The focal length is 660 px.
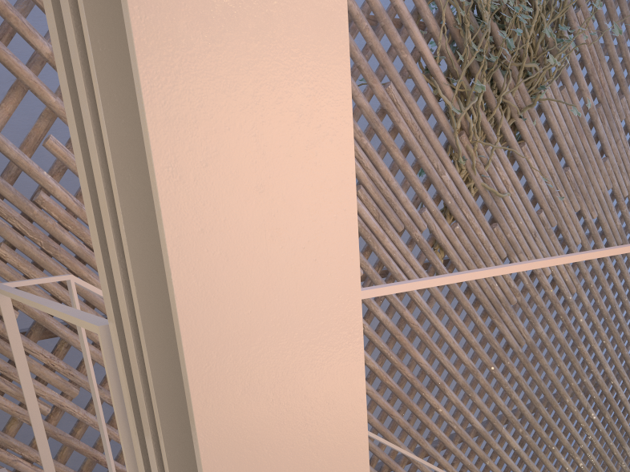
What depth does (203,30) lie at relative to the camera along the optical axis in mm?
461

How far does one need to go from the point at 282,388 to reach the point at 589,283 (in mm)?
3142

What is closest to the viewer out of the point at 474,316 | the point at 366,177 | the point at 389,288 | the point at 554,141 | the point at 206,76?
the point at 206,76

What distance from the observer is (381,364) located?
8.31 ft

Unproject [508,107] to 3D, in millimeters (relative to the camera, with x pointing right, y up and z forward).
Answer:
(737, 449, 2875)

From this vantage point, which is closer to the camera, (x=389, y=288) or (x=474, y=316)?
(x=389, y=288)

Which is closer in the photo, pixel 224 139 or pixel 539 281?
pixel 224 139

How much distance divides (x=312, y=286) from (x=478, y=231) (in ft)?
7.77

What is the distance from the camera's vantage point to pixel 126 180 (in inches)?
20.2

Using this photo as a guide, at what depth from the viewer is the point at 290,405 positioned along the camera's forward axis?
0.49 metres

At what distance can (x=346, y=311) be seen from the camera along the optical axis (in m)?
0.52

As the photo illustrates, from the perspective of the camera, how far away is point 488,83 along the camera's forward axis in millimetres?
2820

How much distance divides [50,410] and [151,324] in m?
1.45

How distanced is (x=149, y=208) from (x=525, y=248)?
8.71ft

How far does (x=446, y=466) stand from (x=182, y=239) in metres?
2.53

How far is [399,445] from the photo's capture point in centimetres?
252

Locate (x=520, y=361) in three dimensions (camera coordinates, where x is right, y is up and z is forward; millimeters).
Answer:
(942, -538, 3033)

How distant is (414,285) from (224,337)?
0.27m

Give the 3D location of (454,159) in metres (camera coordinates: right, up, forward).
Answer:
(0.51, 0.26, 2.71)

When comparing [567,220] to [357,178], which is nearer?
[357,178]

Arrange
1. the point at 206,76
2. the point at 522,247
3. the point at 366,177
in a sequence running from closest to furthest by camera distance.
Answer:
the point at 206,76
the point at 366,177
the point at 522,247

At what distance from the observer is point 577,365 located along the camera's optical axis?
331cm

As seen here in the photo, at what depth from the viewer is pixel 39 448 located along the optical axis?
1074 millimetres
